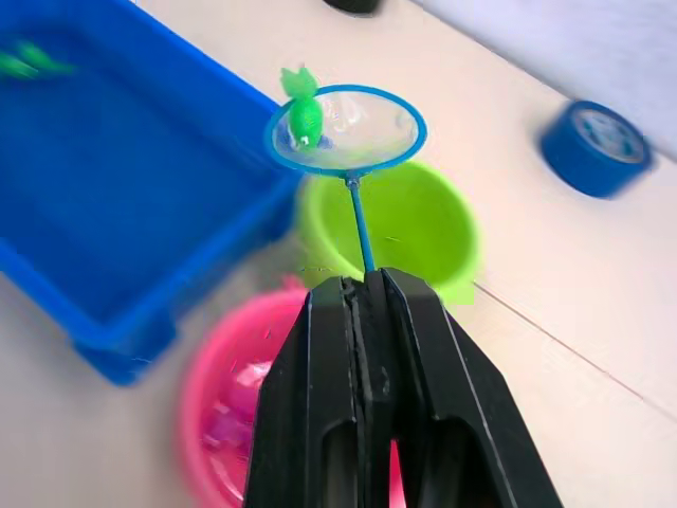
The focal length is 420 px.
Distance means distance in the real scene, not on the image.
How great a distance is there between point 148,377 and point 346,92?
0.658 feet

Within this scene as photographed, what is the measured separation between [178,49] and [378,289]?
0.321 meters

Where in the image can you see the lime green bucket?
(394, 227)

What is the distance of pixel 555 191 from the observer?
18.40 inches

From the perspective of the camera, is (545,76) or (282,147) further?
(545,76)

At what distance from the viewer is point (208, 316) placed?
275 millimetres

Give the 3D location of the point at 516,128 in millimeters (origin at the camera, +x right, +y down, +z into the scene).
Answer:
(222, -152, 512)

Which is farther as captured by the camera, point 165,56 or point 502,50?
point 502,50

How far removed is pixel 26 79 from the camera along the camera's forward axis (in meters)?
0.328

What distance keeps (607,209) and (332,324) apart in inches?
20.53

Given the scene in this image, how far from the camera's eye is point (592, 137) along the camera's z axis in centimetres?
45.4

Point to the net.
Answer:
(345, 129)

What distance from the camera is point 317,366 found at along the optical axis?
0.061m

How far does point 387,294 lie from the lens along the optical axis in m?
0.081

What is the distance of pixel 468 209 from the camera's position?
28.6 cm

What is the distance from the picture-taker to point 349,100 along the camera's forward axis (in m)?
0.206

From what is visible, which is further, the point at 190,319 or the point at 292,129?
the point at 190,319

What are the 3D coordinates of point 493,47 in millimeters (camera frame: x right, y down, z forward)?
(236, -310, 623)

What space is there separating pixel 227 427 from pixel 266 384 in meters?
0.193
